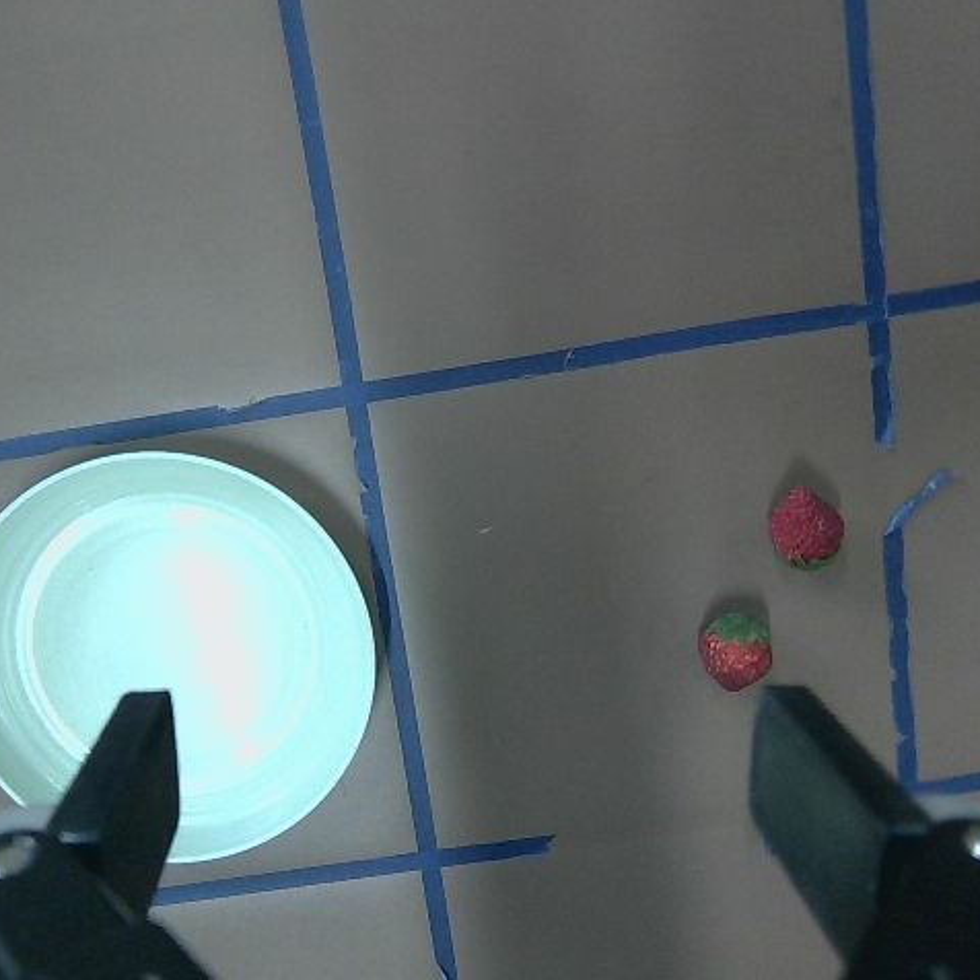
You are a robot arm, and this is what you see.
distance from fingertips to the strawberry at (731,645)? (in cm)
Distance is 31.3 cm.
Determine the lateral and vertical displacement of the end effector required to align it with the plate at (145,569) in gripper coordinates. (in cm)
It's 13.5 cm left and 6.3 cm down.
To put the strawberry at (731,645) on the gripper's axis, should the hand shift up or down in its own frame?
It's down in the gripper's frame.
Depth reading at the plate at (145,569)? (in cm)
Roughly 45.5 cm from the viewpoint.
